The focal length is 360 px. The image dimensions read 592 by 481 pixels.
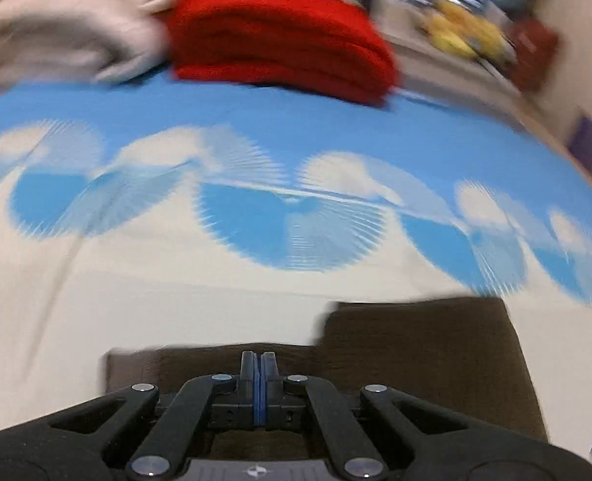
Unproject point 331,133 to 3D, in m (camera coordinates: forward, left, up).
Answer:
(0.727, -0.076, 0.221)

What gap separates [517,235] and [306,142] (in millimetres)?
459

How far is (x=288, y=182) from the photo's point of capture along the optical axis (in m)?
0.560

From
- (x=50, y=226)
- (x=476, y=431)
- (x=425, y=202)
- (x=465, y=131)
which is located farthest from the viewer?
(x=465, y=131)

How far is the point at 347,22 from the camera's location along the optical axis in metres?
0.734

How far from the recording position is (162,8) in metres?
0.688

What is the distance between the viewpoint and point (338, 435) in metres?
0.065

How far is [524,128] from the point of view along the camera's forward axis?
1278 mm

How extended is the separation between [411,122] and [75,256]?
0.850 metres

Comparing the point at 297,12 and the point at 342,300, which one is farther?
the point at 297,12

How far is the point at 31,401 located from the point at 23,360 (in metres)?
0.046

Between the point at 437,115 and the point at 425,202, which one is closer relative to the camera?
the point at 425,202

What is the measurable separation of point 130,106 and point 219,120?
0.194 meters

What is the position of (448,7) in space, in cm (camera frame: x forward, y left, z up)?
(126.8, -69.6, 104.3)

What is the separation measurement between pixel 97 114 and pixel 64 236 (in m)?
0.356

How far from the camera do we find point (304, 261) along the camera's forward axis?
447mm

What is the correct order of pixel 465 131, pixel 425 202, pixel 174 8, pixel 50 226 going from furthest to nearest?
1. pixel 465 131
2. pixel 174 8
3. pixel 425 202
4. pixel 50 226

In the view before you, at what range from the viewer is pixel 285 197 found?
1.744ft

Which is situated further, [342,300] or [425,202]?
[425,202]

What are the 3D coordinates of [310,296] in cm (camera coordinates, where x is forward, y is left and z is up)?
(40.9, -1.7, -6.3)

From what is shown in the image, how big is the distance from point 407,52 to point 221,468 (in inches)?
58.85

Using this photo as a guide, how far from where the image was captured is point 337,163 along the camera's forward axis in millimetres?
641

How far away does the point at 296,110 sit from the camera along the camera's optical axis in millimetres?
769
